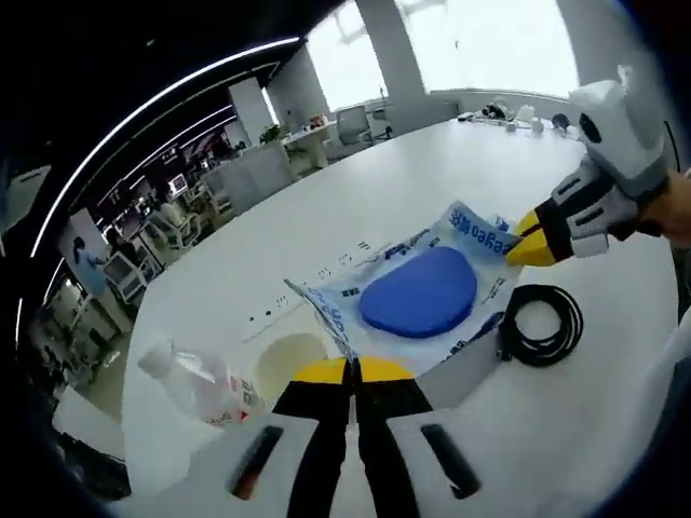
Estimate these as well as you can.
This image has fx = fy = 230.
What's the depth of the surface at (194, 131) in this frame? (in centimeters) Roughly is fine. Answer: 407 centimeters
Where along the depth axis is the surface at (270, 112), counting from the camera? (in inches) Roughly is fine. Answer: 189 inches
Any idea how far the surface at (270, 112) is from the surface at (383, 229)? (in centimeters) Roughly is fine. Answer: 614 centimeters
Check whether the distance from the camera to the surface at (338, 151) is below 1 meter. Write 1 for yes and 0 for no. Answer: 0
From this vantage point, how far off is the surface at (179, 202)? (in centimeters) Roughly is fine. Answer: 196 centimeters
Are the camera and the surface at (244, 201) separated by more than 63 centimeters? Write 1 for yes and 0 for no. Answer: 1
